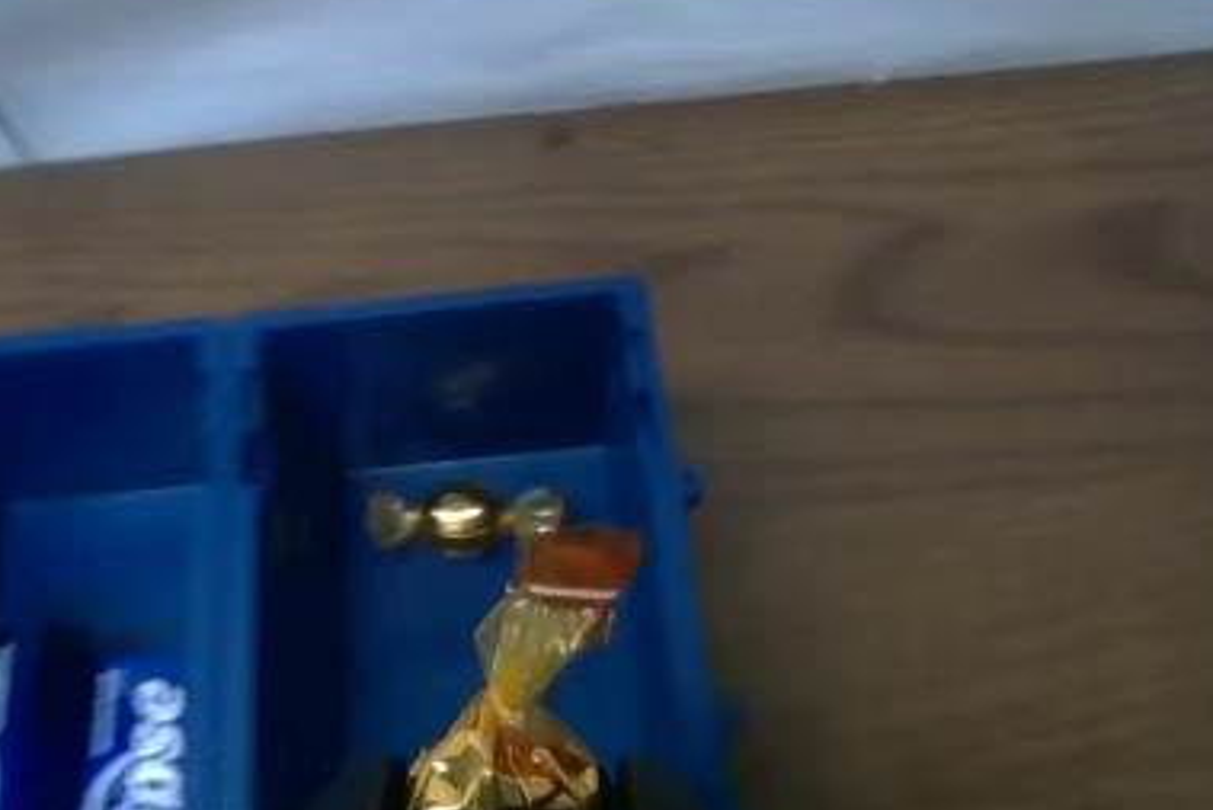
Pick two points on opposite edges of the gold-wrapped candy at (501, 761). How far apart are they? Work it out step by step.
Physical size ≈ 1.5 cm
Opposite edges: (421, 756), (597, 769)
Size in the image = √((597 − 421)² + (769 − 756)²) = 176 px
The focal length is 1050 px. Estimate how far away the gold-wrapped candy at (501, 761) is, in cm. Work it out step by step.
Depth = focal length × physical size / size in the image = 1050 × 1.5 / 176 = 8.9 cm
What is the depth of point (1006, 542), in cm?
30.3
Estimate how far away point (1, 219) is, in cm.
36.3
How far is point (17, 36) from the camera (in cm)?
31.4
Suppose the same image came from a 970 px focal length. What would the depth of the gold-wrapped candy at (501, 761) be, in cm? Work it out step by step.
Depth = focal length × physical size / size in the image = 970 × 1.5 / 176 = 8.3 cm
